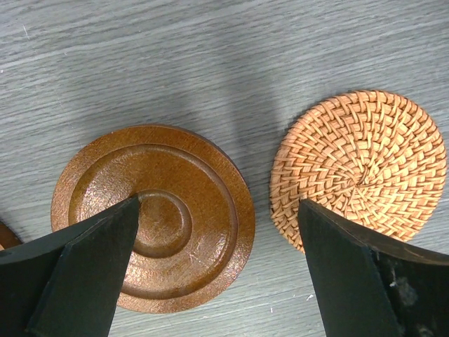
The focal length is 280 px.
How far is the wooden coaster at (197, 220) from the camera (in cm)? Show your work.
Physical size ≈ 10.7 cm
Opposite edges: (94, 141), (224, 289)
Apparent size = sqrt((224 - 94)^2 + (289 - 141)^2) = 197 px
Distance from the camera = focal length * physical size / apparent size = 280 * 10.7 / 197 = 15.2 cm
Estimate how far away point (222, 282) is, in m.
0.16
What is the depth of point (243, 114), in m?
0.14
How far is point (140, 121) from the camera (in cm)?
14.4
